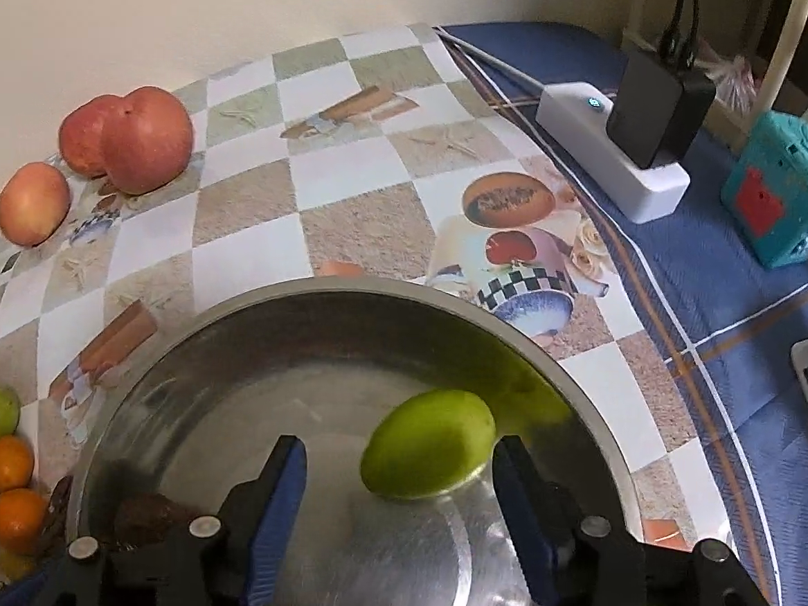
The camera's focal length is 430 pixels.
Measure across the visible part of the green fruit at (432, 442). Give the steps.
Actual size ~ 5.3 cm
Endpoints: (361, 478), (491, 413)
Size in pixels = sqrt((491 - 361)**2 + (478 - 413)**2) = 145 px
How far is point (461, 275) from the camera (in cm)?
20.7
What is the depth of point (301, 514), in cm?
16.8
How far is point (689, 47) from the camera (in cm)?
14.2
